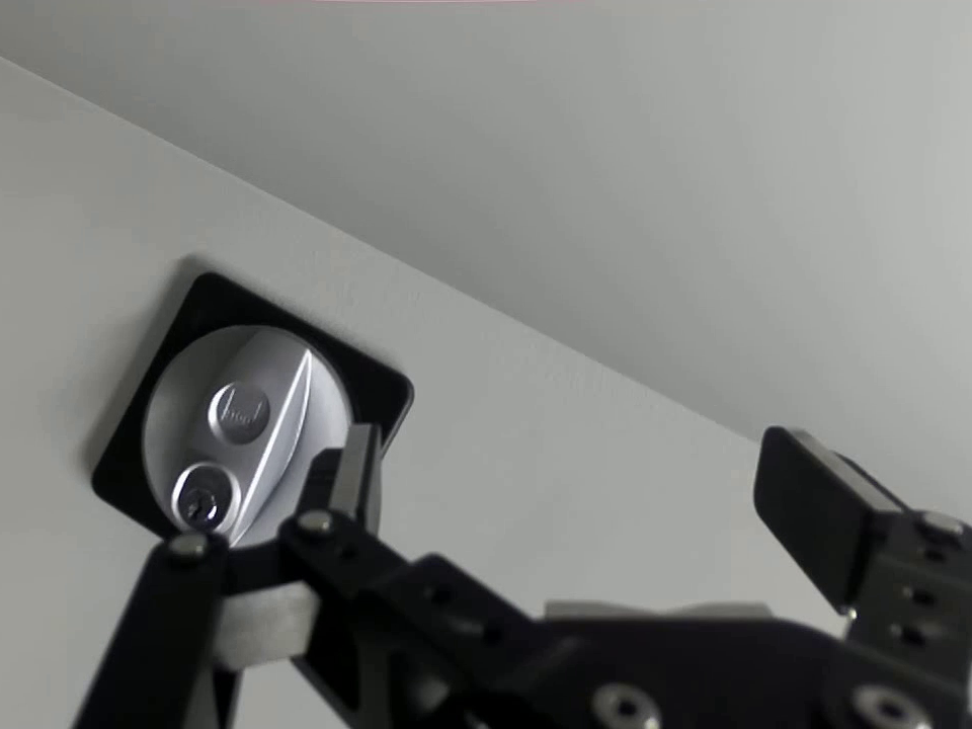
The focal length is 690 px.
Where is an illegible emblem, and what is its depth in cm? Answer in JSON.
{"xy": [239, 413], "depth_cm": 22.6}
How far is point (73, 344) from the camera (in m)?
0.25
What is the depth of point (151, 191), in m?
0.25
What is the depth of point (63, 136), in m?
0.26
